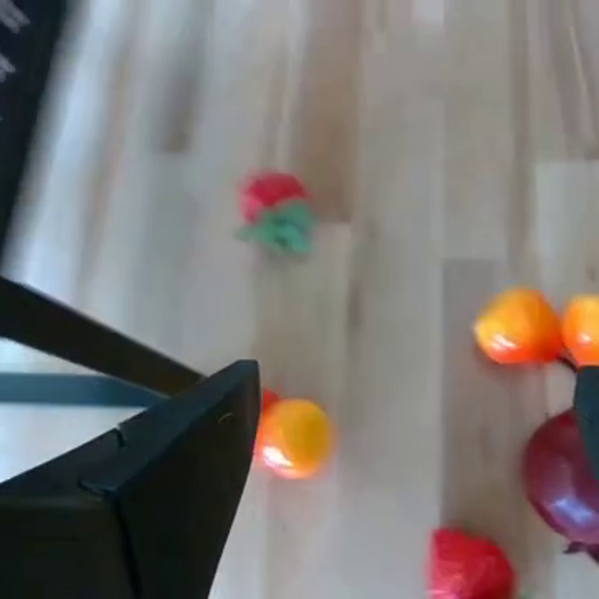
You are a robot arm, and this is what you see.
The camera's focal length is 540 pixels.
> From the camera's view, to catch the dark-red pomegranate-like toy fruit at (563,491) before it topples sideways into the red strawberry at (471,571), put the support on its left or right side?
left
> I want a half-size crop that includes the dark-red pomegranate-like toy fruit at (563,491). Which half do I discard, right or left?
left
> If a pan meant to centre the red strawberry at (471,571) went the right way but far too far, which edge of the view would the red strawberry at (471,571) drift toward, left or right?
left
